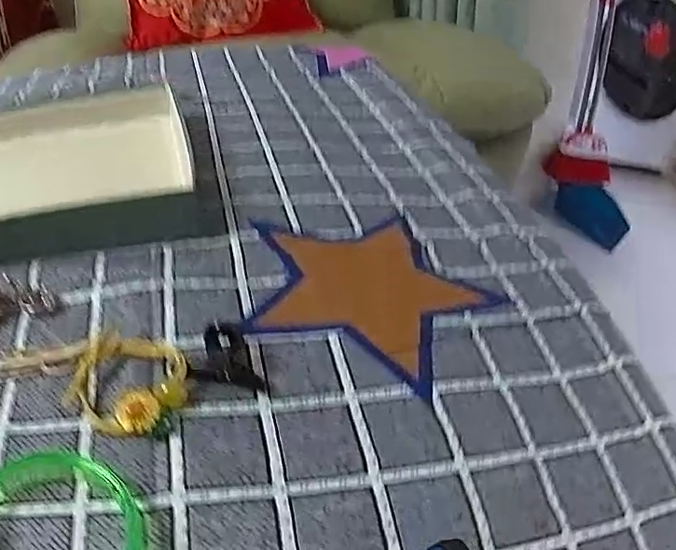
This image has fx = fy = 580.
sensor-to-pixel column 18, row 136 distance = 442 millimetres
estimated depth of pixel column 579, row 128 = 1518 millimetres
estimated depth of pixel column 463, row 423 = 249 millimetres
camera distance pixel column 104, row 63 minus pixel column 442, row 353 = 342 millimetres
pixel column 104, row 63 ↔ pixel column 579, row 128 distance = 1332 millimetres
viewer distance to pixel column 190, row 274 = 307 millimetres
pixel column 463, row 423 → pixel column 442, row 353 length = 43 millimetres
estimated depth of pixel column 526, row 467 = 234 millimetres
